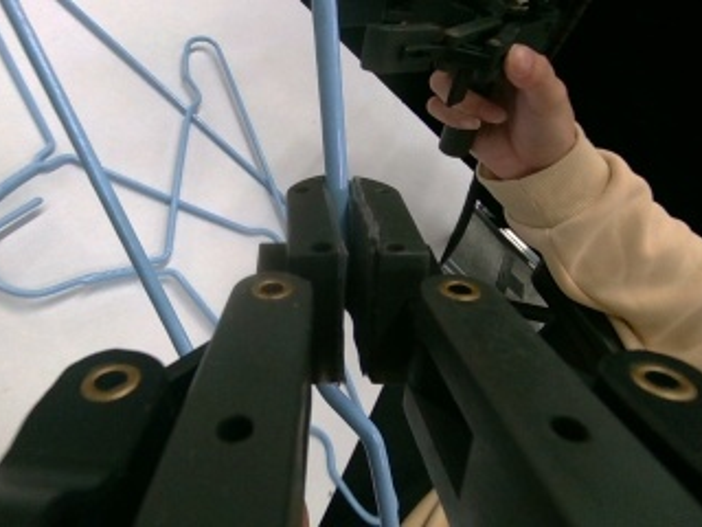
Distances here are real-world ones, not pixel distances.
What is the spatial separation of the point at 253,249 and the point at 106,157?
0.12 meters

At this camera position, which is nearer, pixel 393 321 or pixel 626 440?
pixel 626 440

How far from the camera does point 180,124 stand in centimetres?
35.2

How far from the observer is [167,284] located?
29.3cm

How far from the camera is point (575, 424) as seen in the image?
0.06m

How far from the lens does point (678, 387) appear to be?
0.216 feet

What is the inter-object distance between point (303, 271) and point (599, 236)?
35.5cm

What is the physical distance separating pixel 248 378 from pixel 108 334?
0.24 metres

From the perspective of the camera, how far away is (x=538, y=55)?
28.3cm

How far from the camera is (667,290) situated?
39.7 centimetres

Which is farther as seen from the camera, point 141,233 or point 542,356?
point 141,233

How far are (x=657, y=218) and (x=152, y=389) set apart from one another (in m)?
0.42

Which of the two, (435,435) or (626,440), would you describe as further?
(435,435)

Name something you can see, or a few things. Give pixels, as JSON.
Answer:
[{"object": "wire", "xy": [325, 108]}]

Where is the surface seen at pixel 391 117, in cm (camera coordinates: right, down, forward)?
(4.3, -15.7, 51.8)

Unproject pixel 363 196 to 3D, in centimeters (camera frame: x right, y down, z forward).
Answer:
(0.2, -1.5, 10.8)

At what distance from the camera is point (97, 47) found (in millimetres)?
336

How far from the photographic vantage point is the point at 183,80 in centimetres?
37.2
